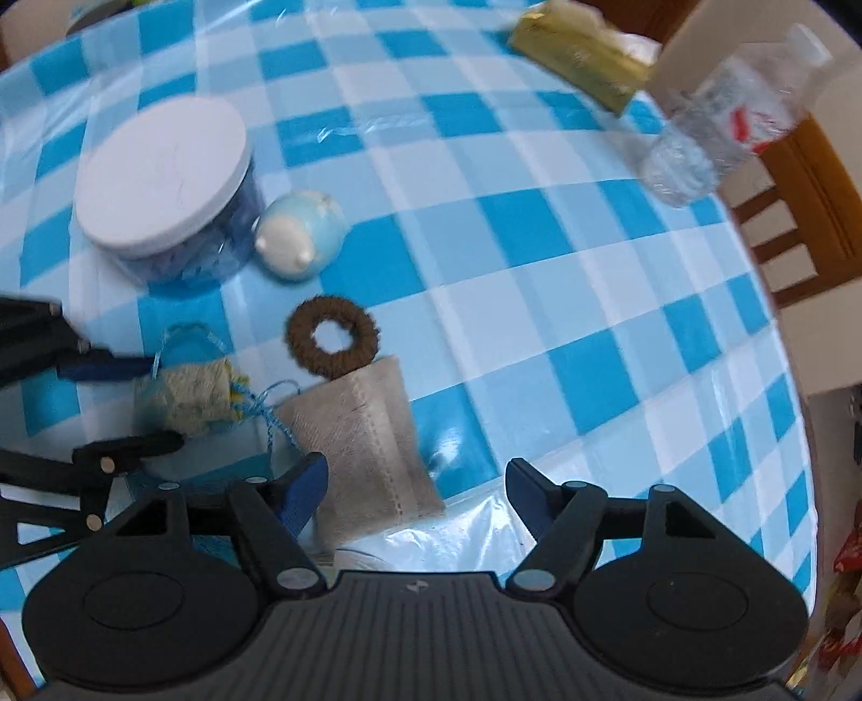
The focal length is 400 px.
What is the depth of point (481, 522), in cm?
20.3
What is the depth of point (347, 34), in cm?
26.7
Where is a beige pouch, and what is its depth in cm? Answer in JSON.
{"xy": [357, 417], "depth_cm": 17.6}
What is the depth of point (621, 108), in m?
0.283
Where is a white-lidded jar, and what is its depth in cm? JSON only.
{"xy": [166, 196], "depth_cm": 13.9}
